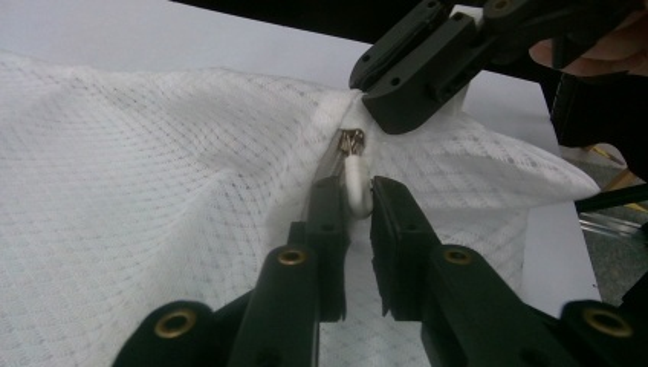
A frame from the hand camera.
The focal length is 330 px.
- Hey, which is nearer the camera, pixel x=378, y=349 or pixel x=97, y=49?
- pixel x=378, y=349
- Looking at this photo, what's the depth of pixel x=593, y=234 (centimeters)?
- 107.4 cm
- What's the depth to pixel x=69, y=26 (centimeters)?
- 27.3 cm
- If I'm looking through this camera, how far away is pixel x=555, y=294 (centimeters)?
- 15.0 cm
- Find the distance between pixel x=546, y=55 and the camera. [centimeters]
- 15.8 cm
- Taking 10 cm as the threshold, is pixel x=552, y=233 beyond it from the camera? Yes or no?
- yes
